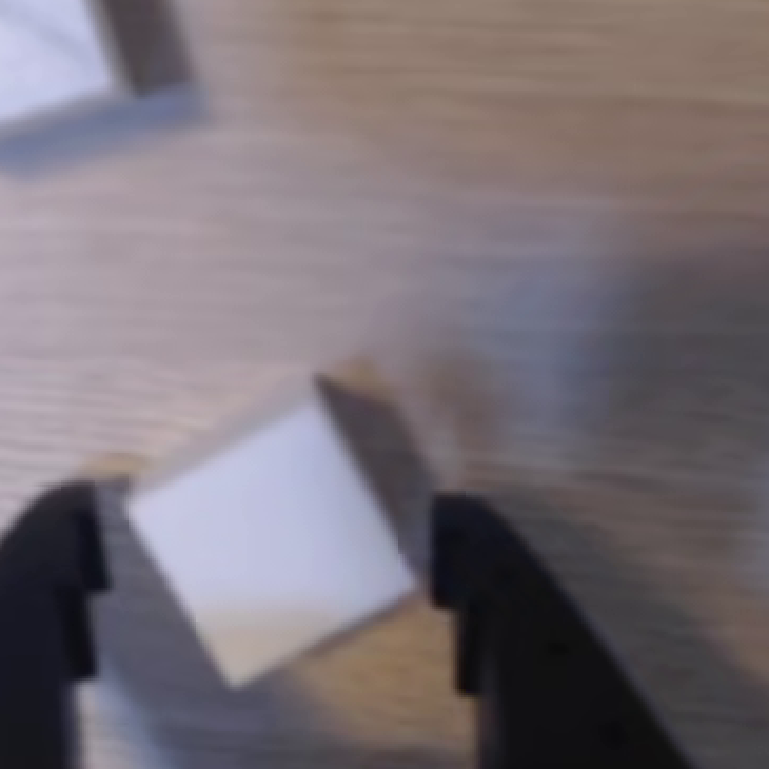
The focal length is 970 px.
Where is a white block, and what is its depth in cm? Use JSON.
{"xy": [262, 525], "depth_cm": 11.1}
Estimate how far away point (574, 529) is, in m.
0.131
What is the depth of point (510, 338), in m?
0.128
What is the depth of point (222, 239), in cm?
12.4
